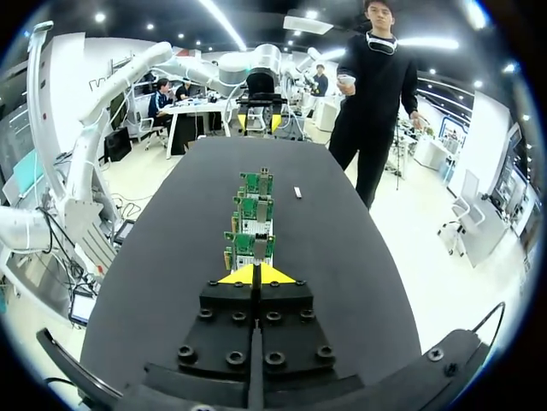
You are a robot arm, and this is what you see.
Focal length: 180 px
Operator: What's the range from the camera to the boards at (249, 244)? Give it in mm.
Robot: 229 mm.
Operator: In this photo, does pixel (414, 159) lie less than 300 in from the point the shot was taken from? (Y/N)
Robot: Y.
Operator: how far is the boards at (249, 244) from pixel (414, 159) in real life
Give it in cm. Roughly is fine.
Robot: 514 cm.
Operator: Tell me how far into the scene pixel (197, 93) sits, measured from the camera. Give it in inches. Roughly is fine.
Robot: 97 in.
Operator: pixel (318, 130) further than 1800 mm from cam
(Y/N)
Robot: Y.
